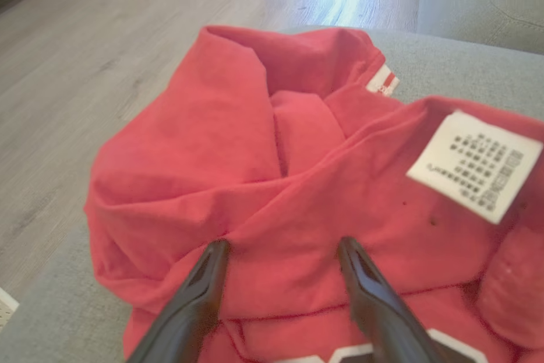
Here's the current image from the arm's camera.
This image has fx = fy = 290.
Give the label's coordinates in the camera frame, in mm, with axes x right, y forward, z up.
(51, 74, 15)
